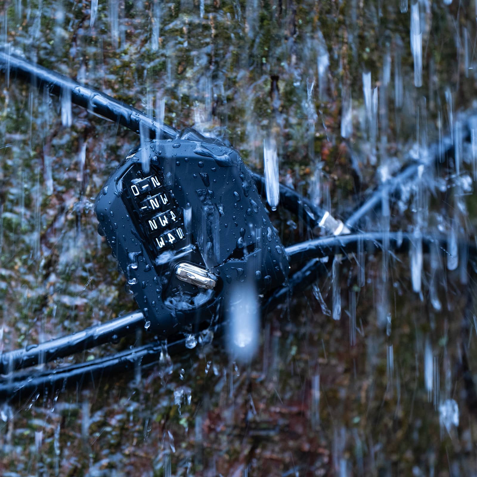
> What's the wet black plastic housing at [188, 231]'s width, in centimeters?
5.2 cm.
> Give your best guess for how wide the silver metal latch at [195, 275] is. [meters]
0.006 m.
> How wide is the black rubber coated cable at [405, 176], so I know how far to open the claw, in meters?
0.005 m.
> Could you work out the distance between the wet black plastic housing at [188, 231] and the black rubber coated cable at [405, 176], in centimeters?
9.8 cm.
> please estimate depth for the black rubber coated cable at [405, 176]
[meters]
0.246 m.
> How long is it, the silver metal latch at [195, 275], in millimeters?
15 mm.
